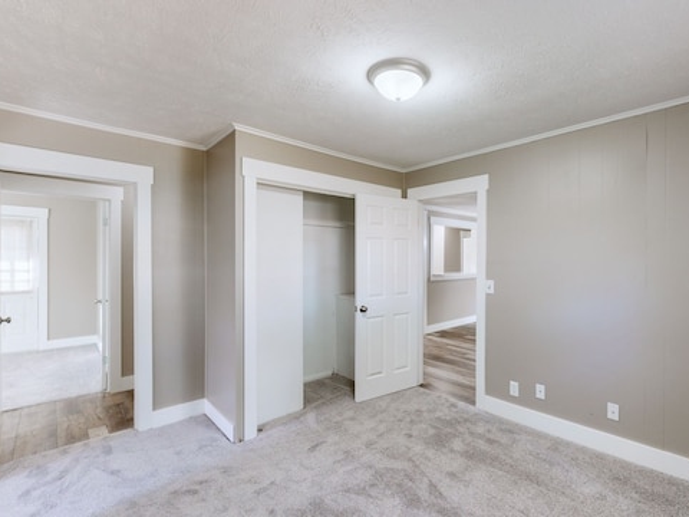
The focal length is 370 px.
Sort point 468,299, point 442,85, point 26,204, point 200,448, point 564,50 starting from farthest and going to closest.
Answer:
point 468,299, point 26,204, point 200,448, point 442,85, point 564,50

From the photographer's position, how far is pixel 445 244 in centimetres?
705

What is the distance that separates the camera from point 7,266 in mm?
5918

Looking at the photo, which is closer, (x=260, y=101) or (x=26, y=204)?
(x=260, y=101)

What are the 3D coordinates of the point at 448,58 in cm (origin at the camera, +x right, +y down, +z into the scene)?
(53, -100, 180)

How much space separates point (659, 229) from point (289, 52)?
2.49 meters

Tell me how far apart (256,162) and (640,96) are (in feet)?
8.70

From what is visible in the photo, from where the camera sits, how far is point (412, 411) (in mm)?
3290

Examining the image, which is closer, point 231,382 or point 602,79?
point 602,79

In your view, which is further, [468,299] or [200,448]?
[468,299]

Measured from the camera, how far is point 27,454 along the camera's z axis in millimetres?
2892

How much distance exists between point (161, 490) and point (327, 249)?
8.65 ft

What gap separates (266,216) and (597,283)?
2.64 m

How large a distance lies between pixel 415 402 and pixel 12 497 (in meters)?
2.80

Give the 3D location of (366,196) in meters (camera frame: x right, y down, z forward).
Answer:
(0.24, -0.60, 3.59)

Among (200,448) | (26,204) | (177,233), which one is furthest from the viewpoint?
(26,204)

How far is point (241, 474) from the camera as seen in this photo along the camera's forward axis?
8.06ft

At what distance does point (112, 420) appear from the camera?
347 cm

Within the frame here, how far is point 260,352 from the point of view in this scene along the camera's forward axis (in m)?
3.17

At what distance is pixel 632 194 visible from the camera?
232cm

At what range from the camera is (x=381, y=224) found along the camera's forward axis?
12.1 ft

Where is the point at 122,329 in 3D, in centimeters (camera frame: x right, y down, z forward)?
(-229, 75, 423)

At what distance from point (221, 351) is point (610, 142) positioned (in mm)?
3350
